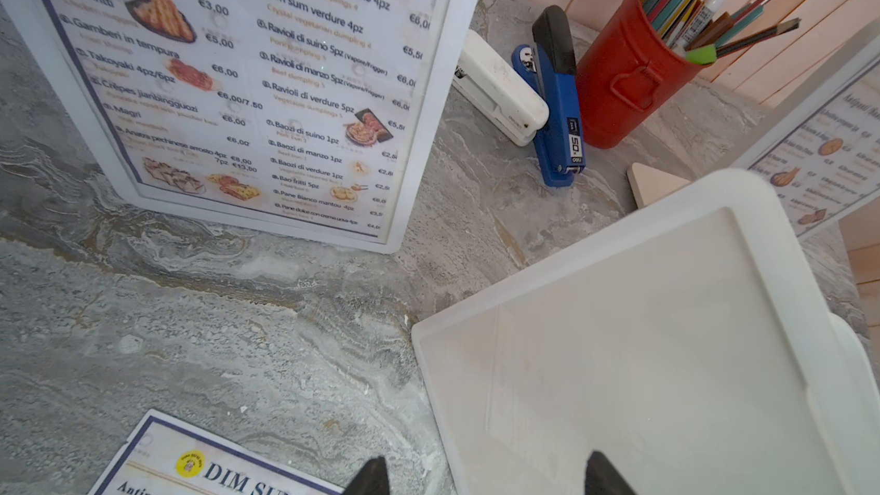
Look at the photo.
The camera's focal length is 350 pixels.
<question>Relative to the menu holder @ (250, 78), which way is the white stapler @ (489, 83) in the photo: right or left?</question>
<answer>right</answer>
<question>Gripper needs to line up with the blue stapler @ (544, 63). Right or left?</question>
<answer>right</answer>
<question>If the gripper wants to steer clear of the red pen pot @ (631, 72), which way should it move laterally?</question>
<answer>left</answer>
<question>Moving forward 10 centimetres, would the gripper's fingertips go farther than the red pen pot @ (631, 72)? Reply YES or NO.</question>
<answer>NO</answer>
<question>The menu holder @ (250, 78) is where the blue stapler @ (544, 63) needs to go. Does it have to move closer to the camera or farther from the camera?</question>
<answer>closer</answer>
